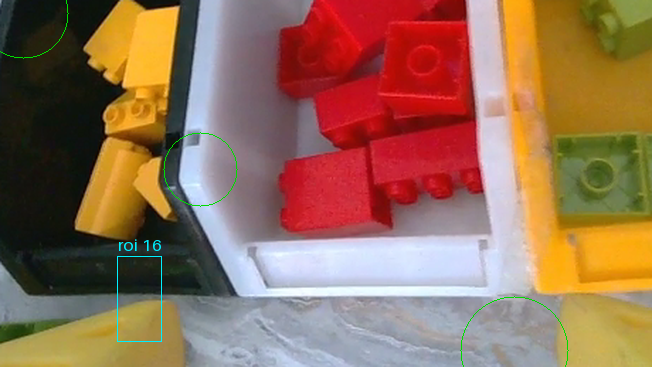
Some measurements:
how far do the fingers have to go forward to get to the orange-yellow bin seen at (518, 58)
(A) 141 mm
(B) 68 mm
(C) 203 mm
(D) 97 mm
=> D
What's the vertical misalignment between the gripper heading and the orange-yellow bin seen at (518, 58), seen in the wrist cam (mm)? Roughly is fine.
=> 13 mm up
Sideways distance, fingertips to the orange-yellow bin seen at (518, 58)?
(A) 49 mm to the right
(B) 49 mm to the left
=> A
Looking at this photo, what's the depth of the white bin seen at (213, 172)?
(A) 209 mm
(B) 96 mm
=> A
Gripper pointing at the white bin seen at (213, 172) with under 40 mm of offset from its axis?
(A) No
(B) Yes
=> A
